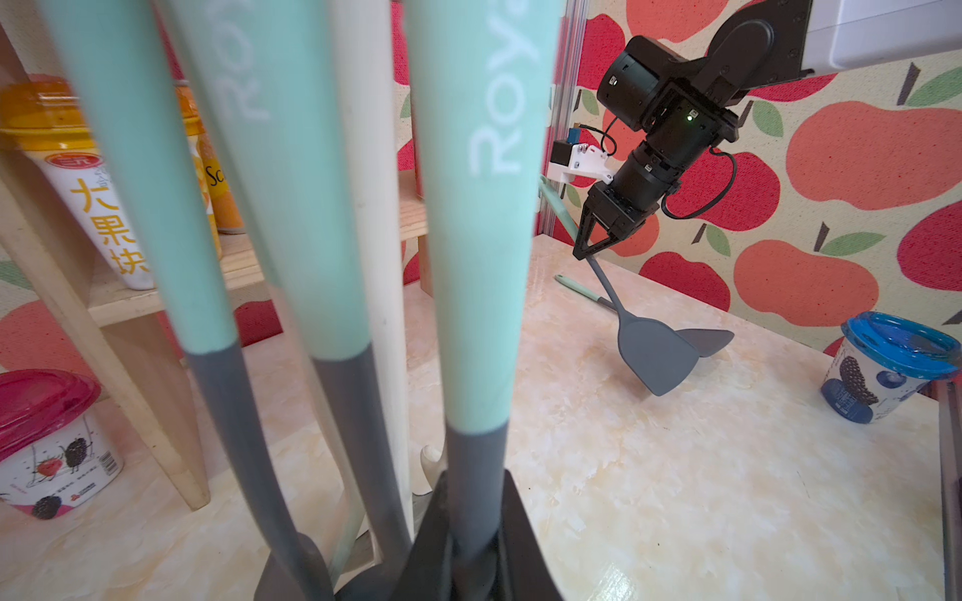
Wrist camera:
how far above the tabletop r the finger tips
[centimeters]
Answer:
about 24.9 cm
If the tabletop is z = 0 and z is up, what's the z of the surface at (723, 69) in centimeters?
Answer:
about 34.6 cm
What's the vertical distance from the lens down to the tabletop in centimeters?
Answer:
about 34.3 cm
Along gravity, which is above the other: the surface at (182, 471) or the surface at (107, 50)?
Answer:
the surface at (107, 50)
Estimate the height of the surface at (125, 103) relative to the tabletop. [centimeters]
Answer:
about 33.7 cm
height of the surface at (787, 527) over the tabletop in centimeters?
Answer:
about 0.0 cm
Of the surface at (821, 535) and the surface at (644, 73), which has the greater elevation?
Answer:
the surface at (644, 73)
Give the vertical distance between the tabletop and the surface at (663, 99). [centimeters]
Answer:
about 32.3 cm
